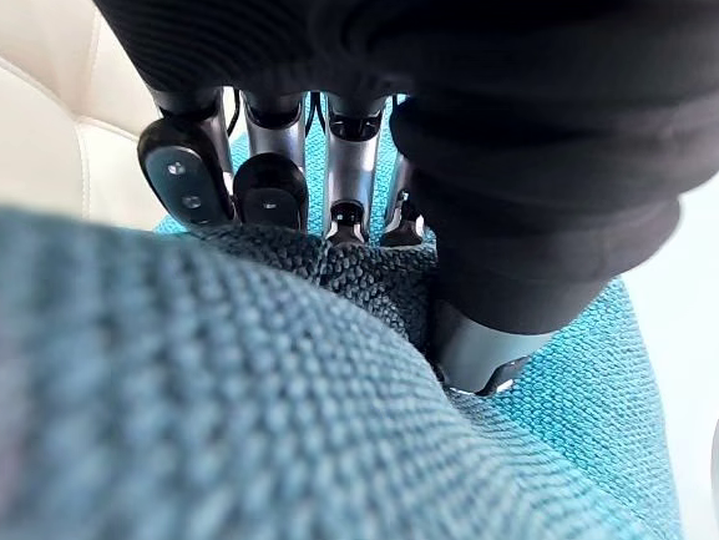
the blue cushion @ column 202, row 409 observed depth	45 millimetres.
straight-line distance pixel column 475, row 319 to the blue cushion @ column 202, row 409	53 millimetres.
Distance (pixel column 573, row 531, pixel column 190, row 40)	113 millimetres.
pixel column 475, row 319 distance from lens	76 millimetres.
